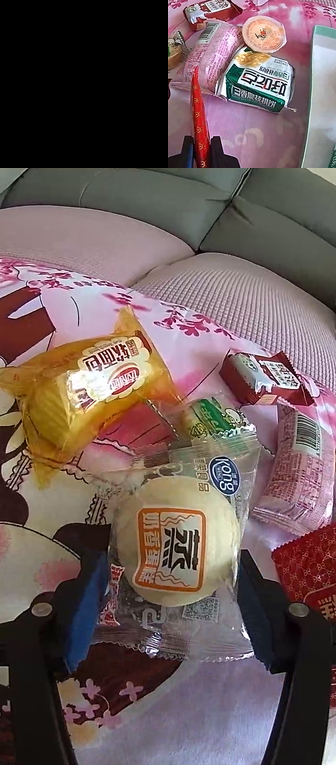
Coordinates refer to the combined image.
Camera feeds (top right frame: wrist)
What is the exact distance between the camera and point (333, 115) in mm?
168

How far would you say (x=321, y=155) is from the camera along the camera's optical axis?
0.476ft

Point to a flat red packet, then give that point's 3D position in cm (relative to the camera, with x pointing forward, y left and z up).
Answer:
(201, 133), at (10.7, 3.1, -3.2)

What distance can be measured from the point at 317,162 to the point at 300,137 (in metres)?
0.029

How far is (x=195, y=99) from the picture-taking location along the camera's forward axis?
0.131 m

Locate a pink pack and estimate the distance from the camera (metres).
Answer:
(211,52), 0.170 metres

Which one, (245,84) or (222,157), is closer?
(222,157)

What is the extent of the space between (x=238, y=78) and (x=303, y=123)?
0.075 meters

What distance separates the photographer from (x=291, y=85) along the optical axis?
0.165 m

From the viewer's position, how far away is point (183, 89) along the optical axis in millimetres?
179

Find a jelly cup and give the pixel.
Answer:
(263, 33)

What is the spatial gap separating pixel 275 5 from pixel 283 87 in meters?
0.175

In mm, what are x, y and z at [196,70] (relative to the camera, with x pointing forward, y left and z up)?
(160, 51, 13)

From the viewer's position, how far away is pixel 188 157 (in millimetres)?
88

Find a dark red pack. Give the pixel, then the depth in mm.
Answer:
[211,10], 237 mm

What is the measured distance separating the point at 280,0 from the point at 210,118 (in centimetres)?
23.2

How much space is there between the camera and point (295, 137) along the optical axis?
156mm

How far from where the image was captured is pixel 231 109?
0.562 ft

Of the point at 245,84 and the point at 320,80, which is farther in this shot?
the point at 320,80

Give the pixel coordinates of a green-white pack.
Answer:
(257, 84)

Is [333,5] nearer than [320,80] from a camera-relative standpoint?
No

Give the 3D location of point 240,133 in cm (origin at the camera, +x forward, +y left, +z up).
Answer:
(15.7, 1.0, -4.4)
